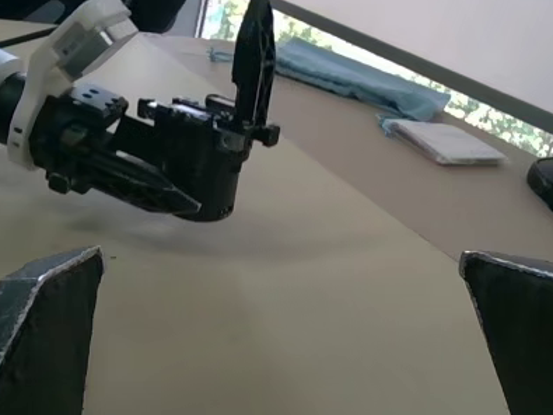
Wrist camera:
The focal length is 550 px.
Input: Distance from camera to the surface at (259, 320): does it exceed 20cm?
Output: yes
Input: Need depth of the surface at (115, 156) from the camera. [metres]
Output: approximately 0.311m
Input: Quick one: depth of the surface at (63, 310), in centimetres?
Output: approximately 8.0cm
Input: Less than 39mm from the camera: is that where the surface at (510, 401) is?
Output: no
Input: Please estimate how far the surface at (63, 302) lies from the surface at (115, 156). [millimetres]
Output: approximately 242mm
